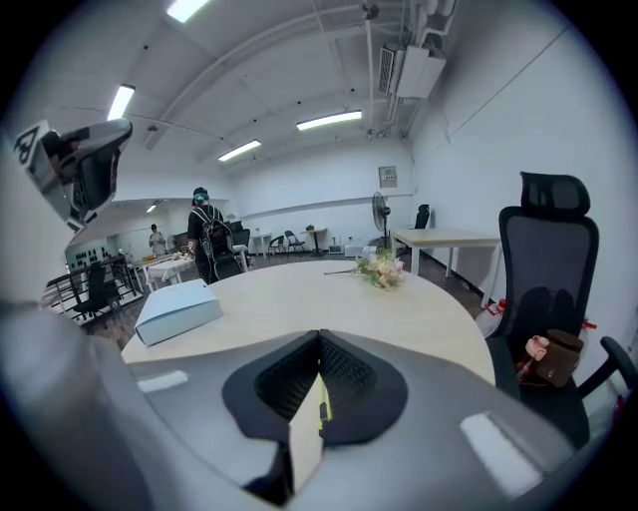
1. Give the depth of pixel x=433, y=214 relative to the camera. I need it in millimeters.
2633 millimeters
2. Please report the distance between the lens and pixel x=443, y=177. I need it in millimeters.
2028 millimeters
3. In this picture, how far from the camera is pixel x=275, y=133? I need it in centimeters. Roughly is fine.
309 centimeters
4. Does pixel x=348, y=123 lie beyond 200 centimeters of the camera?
Yep
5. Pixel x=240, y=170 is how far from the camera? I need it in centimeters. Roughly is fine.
442 centimeters
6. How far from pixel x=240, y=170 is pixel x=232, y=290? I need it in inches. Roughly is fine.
215 inches
